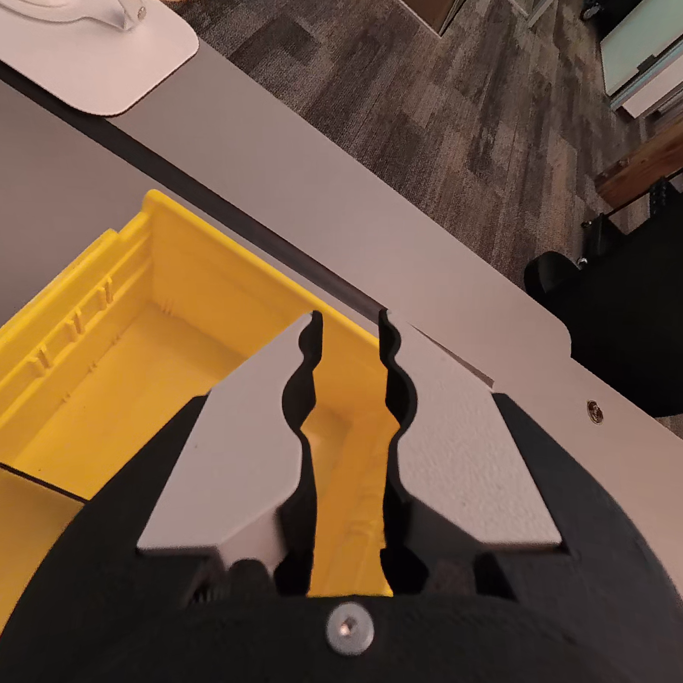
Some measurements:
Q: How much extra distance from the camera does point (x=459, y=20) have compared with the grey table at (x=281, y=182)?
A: 2.036 m.
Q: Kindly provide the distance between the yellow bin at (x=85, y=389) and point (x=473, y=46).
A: 2.944 m.
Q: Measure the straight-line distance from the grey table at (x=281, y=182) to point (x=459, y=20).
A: 2.811 m.
